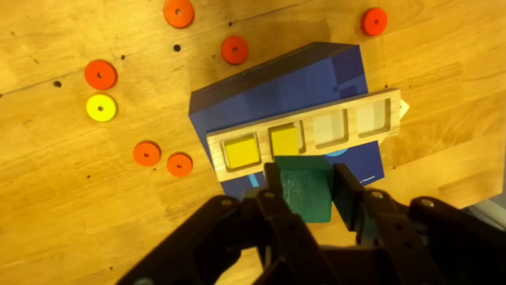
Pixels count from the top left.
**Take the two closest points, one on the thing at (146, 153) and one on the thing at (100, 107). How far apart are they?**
5.0 cm

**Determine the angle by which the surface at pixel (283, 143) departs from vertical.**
88 deg

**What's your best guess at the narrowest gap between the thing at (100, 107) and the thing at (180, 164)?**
9.4 cm

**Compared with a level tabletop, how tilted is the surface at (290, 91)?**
0 deg

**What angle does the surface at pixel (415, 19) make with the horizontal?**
0 deg

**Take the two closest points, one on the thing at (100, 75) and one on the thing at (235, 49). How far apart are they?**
13.8 cm

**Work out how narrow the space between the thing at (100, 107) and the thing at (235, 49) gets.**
15.4 cm

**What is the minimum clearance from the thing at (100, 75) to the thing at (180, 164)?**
12.2 cm

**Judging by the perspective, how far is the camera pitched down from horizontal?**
67 deg

